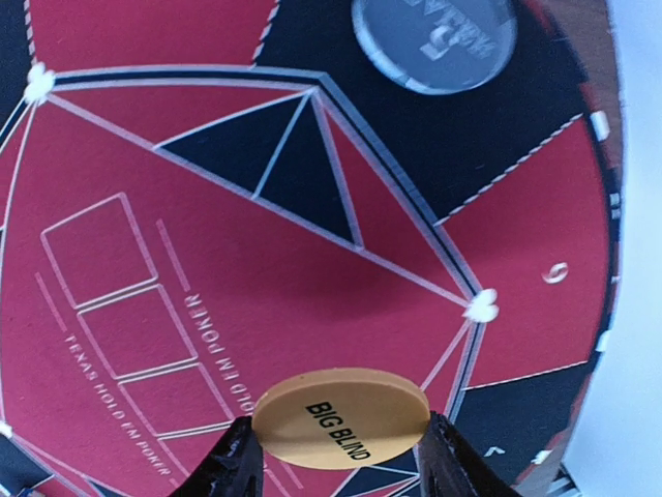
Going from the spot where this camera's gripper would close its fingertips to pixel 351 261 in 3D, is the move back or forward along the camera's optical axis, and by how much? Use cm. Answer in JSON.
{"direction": "forward", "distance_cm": 3.8}

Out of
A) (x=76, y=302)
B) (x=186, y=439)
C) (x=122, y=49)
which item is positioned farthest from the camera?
(x=186, y=439)

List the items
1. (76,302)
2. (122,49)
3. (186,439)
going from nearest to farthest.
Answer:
(122,49), (76,302), (186,439)

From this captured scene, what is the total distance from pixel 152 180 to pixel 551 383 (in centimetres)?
22.4

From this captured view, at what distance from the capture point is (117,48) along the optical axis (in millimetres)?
97

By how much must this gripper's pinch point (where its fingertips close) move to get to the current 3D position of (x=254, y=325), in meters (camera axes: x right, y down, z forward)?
(-0.033, -0.024, 0.040)

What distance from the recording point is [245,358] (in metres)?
0.14

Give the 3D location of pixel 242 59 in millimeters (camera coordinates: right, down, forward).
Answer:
(-32, -64, 106)

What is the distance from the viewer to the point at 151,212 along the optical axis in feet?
0.38

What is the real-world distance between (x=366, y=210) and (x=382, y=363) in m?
0.07

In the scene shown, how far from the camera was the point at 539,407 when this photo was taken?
0.563 feet

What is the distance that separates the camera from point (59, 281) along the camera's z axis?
0.381 ft

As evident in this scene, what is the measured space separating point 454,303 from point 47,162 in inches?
7.00

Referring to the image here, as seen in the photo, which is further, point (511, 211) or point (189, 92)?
point (511, 211)

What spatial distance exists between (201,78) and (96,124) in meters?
0.04

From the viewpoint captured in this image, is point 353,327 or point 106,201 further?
point 353,327

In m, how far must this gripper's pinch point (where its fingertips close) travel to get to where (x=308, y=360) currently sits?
0.05

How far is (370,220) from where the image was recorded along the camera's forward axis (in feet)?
0.42

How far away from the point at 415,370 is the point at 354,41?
0.14m

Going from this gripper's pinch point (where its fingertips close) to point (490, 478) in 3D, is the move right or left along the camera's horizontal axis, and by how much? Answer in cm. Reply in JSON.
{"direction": "right", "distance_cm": 3.0}

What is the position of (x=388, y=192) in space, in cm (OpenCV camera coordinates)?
(1.9, -2.0, 12.5)

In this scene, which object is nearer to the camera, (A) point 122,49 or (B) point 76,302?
(A) point 122,49

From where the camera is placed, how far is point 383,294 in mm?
136

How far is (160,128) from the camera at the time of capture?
0.354 feet

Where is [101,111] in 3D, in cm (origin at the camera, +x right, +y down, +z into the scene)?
(-8.5, -4.9, 10.2)

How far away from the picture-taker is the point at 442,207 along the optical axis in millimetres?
129

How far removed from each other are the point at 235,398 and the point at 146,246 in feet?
0.25
